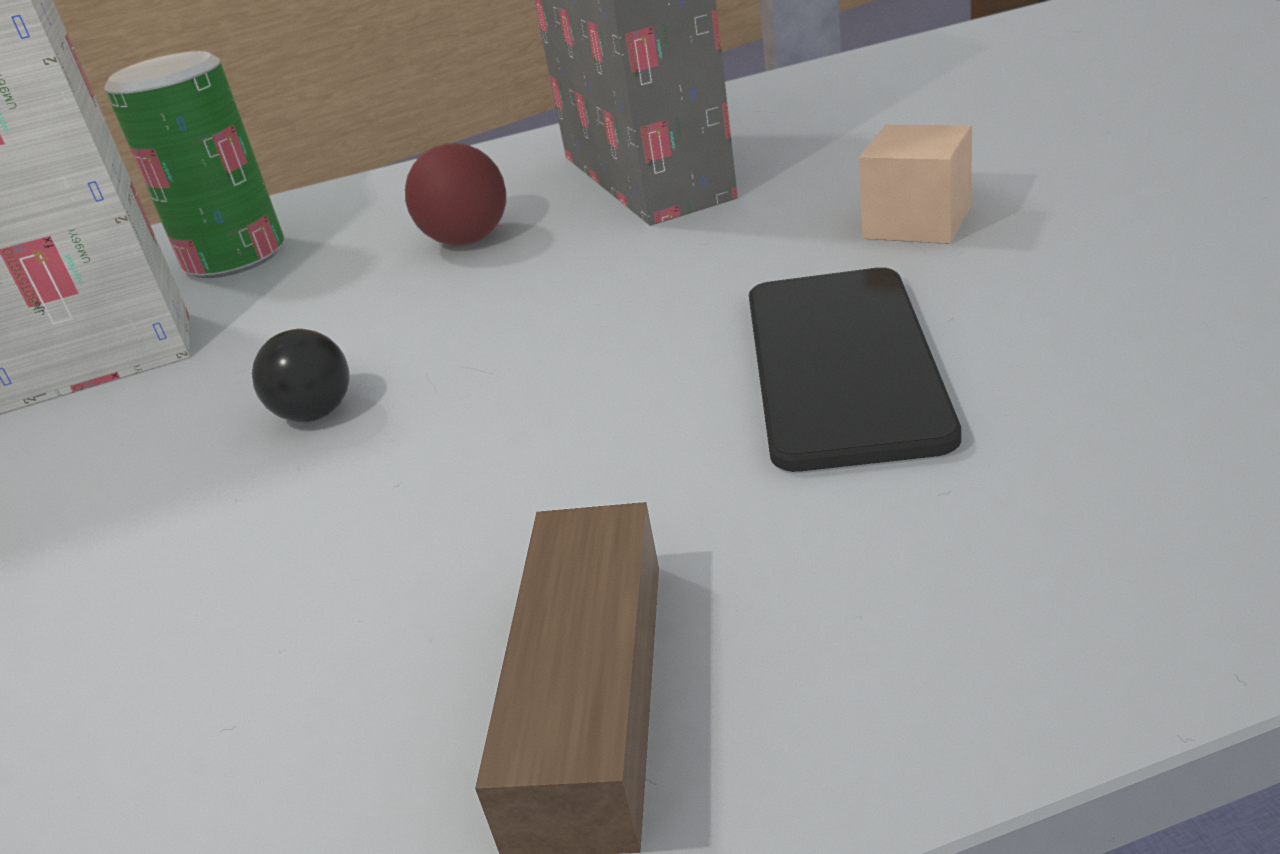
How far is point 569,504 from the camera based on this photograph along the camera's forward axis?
1.364 feet

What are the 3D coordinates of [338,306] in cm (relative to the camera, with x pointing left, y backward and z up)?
(16.9, -60.3, 6.8)

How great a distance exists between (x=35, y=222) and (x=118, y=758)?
298 mm

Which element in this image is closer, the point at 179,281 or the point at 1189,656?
the point at 1189,656

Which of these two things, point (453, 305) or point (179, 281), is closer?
point (453, 305)

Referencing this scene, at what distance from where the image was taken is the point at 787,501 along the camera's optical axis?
1.301 feet

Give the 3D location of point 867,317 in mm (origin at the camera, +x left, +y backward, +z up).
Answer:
(-102, -484, 49)

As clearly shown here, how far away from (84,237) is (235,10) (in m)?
2.817

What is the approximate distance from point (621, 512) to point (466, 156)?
329 millimetres

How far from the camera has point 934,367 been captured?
44.1 centimetres

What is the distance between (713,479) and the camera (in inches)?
16.33

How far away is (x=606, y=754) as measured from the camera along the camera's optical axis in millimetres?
275

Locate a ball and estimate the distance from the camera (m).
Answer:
[455, 194], 0.608 m

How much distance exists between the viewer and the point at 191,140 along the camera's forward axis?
2.030ft

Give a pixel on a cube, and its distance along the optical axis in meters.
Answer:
(916, 183), 0.539 meters

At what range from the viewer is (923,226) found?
1.805 feet

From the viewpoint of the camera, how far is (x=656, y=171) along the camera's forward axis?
61.4 cm

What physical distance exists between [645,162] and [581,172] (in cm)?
12.4

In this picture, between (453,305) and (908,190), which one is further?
(453,305)
